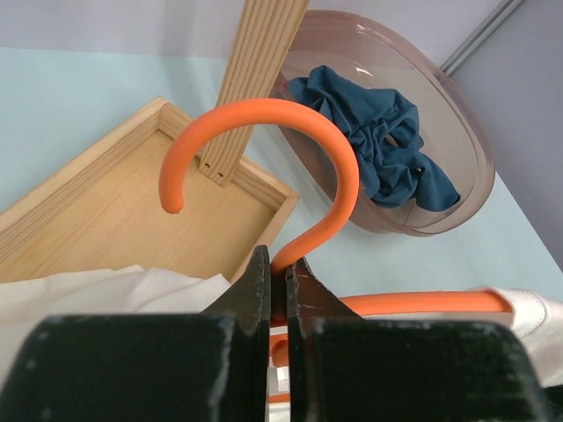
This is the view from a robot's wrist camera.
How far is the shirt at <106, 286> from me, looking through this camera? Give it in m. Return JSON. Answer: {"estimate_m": 0.362}
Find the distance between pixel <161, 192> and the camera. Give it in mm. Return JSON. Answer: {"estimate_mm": 106}
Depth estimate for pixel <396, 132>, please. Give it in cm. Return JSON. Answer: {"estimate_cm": 57.4}
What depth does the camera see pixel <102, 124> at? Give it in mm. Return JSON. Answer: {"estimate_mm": 470}
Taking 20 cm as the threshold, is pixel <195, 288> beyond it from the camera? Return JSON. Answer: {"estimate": true}
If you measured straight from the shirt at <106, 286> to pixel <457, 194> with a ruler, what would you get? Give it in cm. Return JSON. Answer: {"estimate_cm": 51.6}
